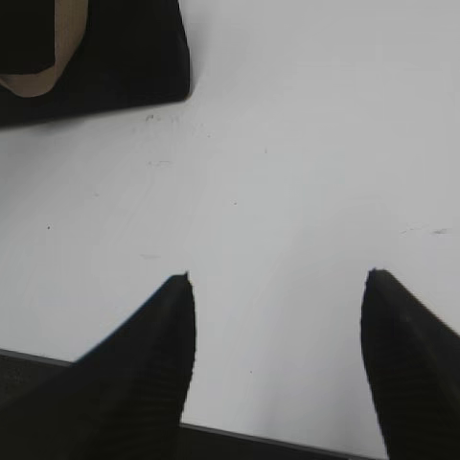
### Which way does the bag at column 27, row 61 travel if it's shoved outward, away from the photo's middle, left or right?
left

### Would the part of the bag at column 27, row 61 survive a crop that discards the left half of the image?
no

